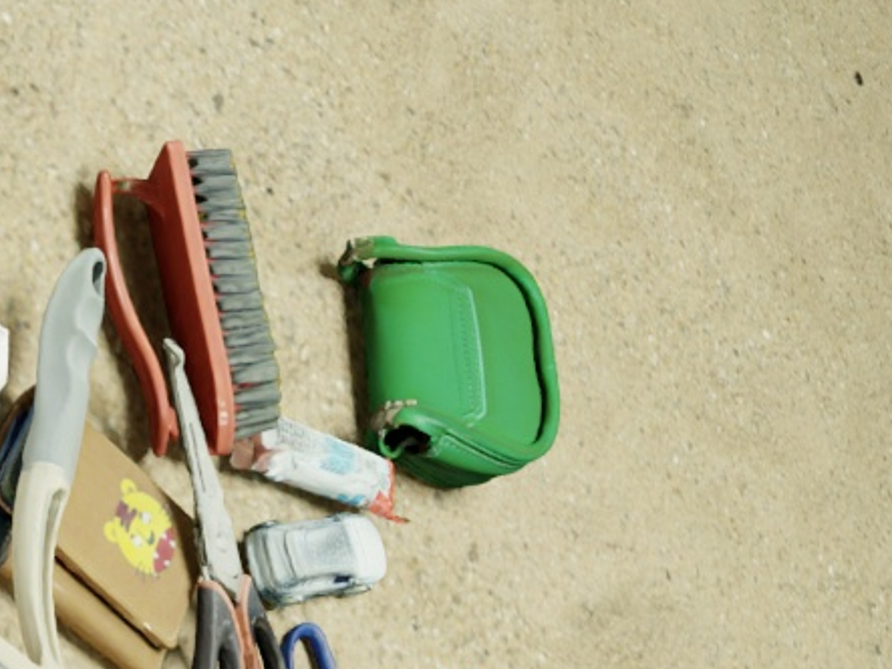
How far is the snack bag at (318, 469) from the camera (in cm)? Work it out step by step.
Opposite edges: (231, 461), (405, 519)
Actual size parallel to the image plane ~ 9.2 cm
Apparent size = sqrt((405 - 231)**2 + (519 - 461)**2) = 183 px
Focal length ~ 1850 px
Depth = focal length * actual size / apparent size = 1850 * 9.2 / 183 = 93.0 cm
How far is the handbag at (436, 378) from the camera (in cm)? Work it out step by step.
Opposite edges: (449, 246), (449, 488)
Actual size parallel to the image plane ~ 13.0 cm
Apparent size = 488 - 246 = 242 px
Depth = focal length * actual size / apparent size = 1850 * 13.0 / 242 = 99.4 cm
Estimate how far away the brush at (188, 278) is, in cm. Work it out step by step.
Opposite edges: (166, 142), (246, 466)
Actual size parallel to the image plane ~ 15.8 cm
Apparent size = sqrt((246 - 166)**2 + (466 - 142)**2) = 334 px
Depth = focal length * actual size / apparent size = 1850 * 15.8 / 334 = 87.5 cm
